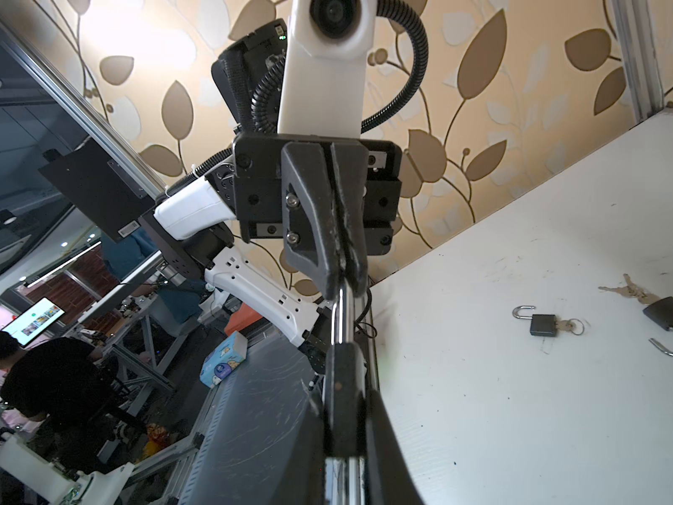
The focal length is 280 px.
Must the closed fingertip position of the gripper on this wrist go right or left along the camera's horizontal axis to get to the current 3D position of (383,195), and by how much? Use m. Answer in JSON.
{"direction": "right", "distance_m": 0.029}

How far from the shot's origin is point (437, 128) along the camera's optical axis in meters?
0.65

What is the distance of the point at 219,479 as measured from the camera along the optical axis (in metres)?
0.60

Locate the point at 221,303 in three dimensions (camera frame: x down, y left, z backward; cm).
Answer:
(23.1, 55.6, -141.0)

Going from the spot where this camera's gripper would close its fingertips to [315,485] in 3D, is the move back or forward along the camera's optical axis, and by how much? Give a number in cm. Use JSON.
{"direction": "back", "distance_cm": 3.4}

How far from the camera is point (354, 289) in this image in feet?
0.36

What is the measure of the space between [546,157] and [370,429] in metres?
0.81

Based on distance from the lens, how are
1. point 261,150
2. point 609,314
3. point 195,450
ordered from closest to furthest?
point 261,150 < point 609,314 < point 195,450

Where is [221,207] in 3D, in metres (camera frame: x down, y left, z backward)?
(-0.049, 0.132, -0.332)

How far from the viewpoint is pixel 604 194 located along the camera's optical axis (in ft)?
1.62

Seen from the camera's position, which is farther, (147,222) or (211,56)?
(211,56)

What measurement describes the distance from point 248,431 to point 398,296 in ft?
1.45

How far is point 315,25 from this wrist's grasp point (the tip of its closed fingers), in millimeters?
146

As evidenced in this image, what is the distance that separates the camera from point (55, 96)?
0.64 metres

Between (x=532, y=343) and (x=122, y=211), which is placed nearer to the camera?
(x=532, y=343)

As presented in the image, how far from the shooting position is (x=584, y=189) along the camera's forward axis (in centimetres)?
53.0

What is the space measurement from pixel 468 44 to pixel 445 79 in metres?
0.07

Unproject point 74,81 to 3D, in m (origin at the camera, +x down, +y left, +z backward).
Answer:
(-0.356, 0.581, -0.641)

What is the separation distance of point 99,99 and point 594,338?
101.4 cm

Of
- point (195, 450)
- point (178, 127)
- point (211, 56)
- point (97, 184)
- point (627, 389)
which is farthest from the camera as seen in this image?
point (97, 184)

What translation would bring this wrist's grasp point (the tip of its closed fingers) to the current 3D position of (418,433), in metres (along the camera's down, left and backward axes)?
(0.197, -0.118, -0.316)

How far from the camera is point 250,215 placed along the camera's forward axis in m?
0.18

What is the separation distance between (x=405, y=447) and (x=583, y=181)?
57.9cm

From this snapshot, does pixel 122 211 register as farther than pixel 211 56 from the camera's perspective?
Yes

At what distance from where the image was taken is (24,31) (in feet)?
1.97

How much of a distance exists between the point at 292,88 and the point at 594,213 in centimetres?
58.2

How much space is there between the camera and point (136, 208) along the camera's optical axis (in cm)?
83.4
